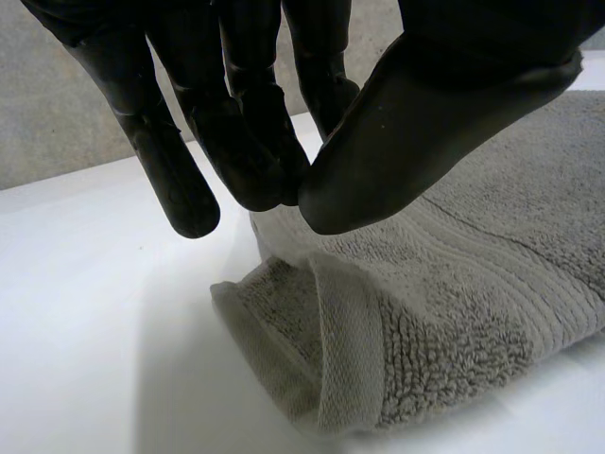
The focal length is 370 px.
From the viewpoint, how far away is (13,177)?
0.573 m

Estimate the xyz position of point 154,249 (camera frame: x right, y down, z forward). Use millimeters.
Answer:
(-134, 17, 333)

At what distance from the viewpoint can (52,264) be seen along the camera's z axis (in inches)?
13.28

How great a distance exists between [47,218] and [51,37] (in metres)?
0.282

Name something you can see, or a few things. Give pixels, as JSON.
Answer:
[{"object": "towel", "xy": [454, 303]}]

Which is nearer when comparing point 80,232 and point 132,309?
point 132,309

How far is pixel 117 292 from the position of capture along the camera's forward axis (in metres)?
0.287

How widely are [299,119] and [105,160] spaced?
330 millimetres

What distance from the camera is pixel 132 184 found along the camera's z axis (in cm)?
48.6

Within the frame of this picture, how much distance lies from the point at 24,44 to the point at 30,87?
5.6 cm

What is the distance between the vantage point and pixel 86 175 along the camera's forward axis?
56.4cm

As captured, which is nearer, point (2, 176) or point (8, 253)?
point (8, 253)

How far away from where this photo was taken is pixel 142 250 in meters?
0.335

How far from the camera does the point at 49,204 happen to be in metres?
0.474

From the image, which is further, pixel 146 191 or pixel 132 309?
pixel 146 191

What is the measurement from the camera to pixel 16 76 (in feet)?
1.727

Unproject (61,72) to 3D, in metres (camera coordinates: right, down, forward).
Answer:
(-0.356, -0.233, 0.542)

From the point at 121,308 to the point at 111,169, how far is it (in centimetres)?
37.1
